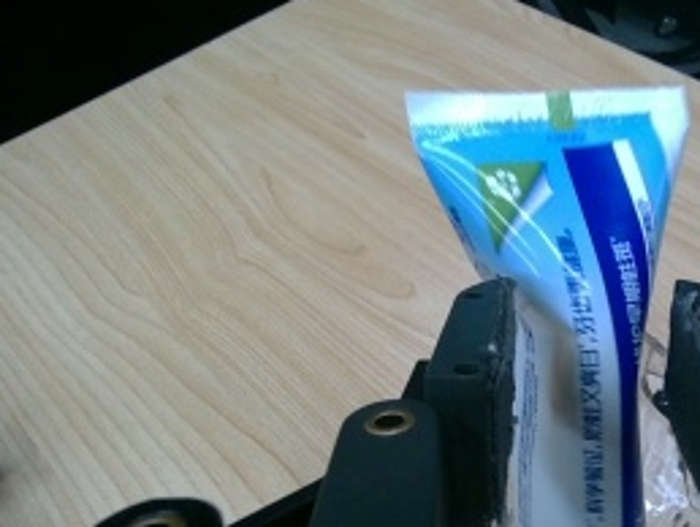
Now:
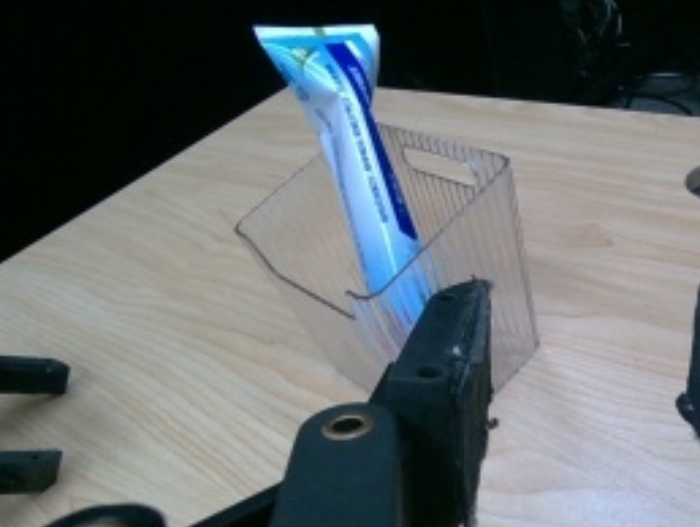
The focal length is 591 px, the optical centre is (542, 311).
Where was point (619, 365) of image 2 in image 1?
out of view
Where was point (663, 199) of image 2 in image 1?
out of view
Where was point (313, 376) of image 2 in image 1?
out of view
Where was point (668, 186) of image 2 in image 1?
out of view
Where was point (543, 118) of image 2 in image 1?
out of view
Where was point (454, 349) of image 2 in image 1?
on the gripper
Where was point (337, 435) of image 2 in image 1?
on the gripper
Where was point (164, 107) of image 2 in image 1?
out of view
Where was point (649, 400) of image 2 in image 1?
out of view
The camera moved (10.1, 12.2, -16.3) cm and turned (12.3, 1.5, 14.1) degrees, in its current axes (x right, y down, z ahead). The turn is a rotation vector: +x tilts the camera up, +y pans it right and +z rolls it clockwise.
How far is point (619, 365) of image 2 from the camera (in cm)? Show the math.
Same point in image 1: out of view, so can't triangulate
Depth ≈ 31.4 cm
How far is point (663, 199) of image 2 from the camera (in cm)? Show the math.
Same point in image 1: out of view, so can't triangulate
Depth ≈ 41.5 cm
